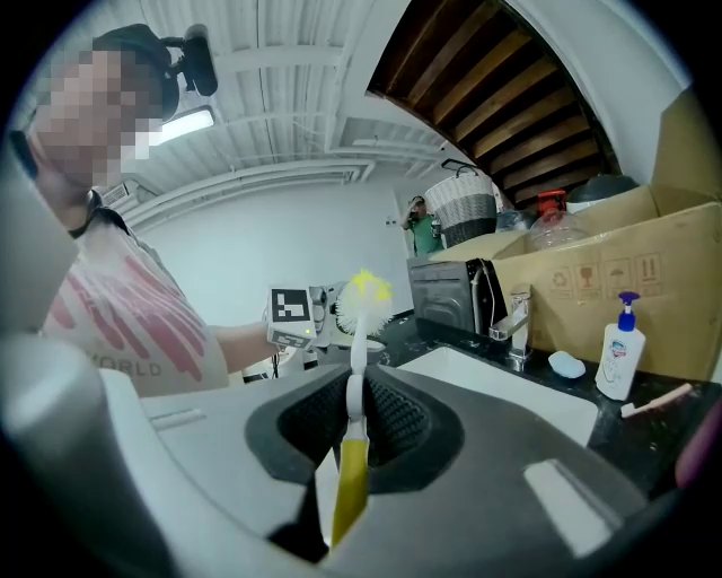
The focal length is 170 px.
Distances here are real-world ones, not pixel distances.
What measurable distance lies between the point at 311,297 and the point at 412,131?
94.70 inches

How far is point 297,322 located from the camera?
0.691ft

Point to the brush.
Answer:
[352, 446]

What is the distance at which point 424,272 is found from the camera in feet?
3.268

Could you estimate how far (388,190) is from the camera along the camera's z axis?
243.5 centimetres

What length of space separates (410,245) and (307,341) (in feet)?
8.191

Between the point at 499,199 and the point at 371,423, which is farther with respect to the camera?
the point at 499,199

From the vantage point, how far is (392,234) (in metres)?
2.436

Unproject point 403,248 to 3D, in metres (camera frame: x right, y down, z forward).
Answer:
(0.618, -0.486, 2.480)

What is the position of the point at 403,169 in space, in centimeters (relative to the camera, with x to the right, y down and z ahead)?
(68.9, -186.4, 250.4)

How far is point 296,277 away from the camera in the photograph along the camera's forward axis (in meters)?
2.083

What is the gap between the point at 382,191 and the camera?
2.412 meters

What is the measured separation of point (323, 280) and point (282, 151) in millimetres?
1660

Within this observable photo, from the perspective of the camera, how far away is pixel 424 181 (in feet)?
8.580

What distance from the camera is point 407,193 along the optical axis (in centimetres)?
251.7

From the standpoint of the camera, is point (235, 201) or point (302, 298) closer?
point (302, 298)

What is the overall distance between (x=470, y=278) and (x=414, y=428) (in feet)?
2.671

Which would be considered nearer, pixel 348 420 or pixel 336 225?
pixel 348 420
